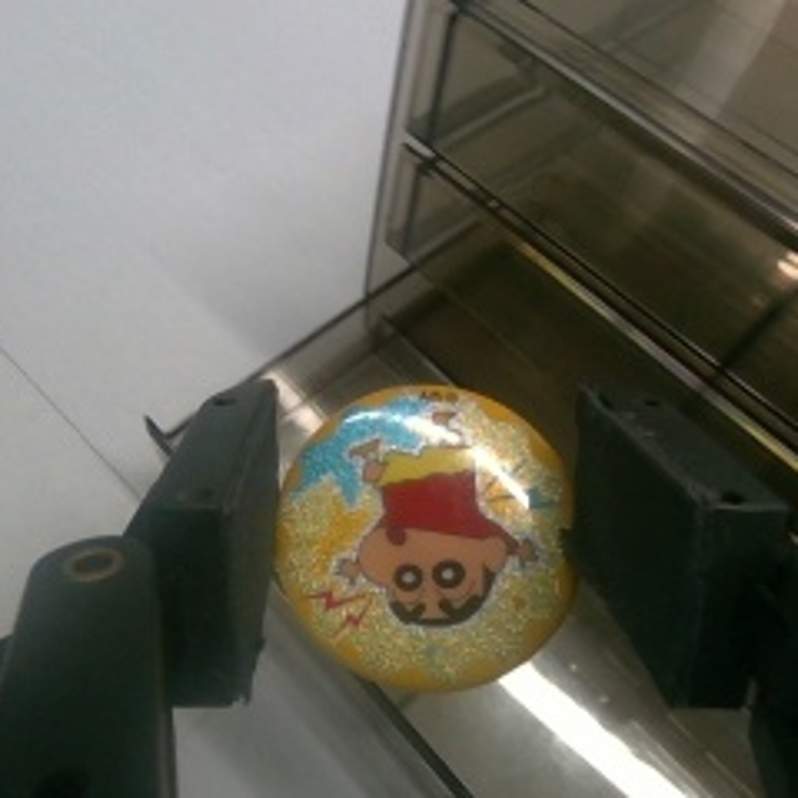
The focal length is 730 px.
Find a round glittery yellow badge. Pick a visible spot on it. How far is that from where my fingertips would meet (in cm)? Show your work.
Where the fingertips would meet: pixel (421, 440), depth ≈ 11.2 cm
Round glittery yellow badge: pixel (427, 576), depth ≈ 8.2 cm
Ahead = object depth − fingertip depth = 8.2 − 11.2 = -3.0 cm
Right of the fingertips ≈ -0.2 cm
Down from the fingertips ≈ 1.4 cm
Straight-line distance = √(ahead² + right² + down²) = √((-3.0)² + (-0.2)² + 1.4²) = 3.3 cm
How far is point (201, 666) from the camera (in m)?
0.072
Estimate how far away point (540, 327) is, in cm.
15.9
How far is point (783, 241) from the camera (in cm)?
10.5
